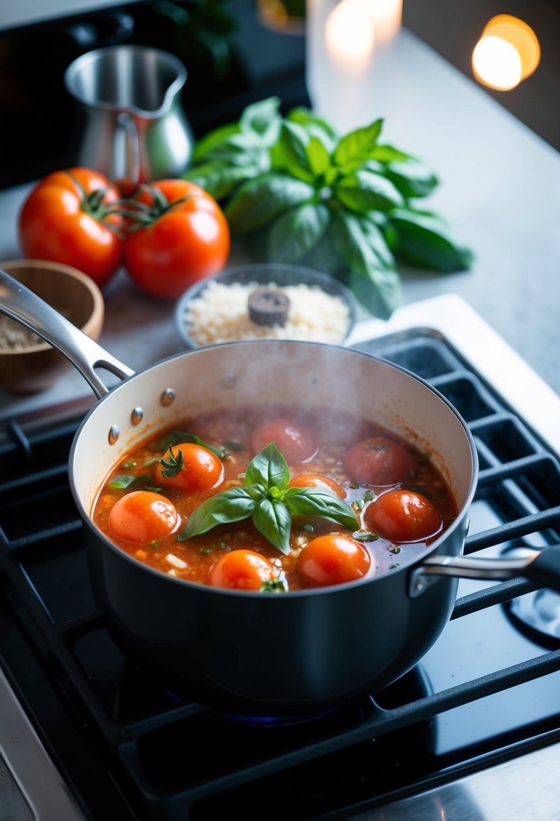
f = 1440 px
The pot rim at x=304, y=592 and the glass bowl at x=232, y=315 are 14.1 inches apart.
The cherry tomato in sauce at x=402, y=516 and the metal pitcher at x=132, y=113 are 17.0 inches apart.
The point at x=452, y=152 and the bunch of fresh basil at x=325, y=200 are 8.5 inches apart.
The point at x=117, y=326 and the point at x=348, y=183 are 7.6 inches apart.
